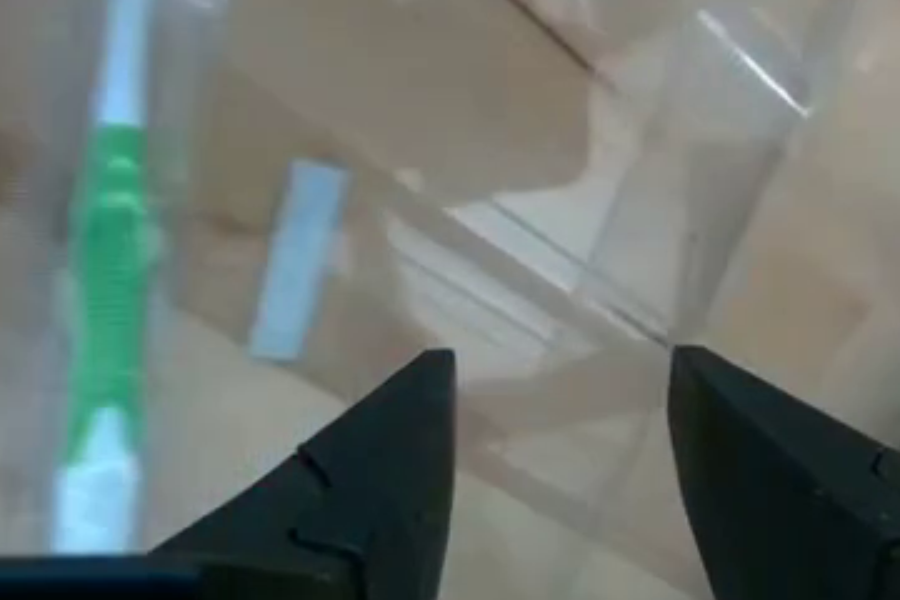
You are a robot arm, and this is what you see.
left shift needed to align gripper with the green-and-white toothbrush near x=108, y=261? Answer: Yes.
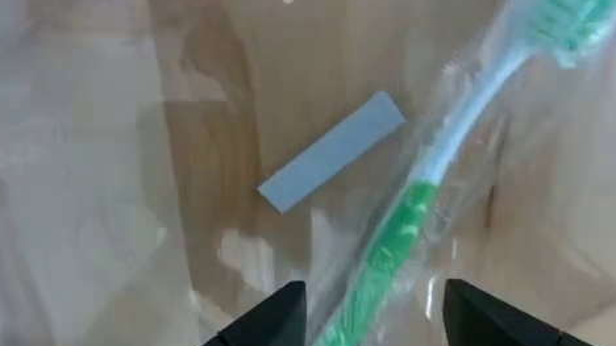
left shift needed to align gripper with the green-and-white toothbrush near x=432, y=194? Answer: No.
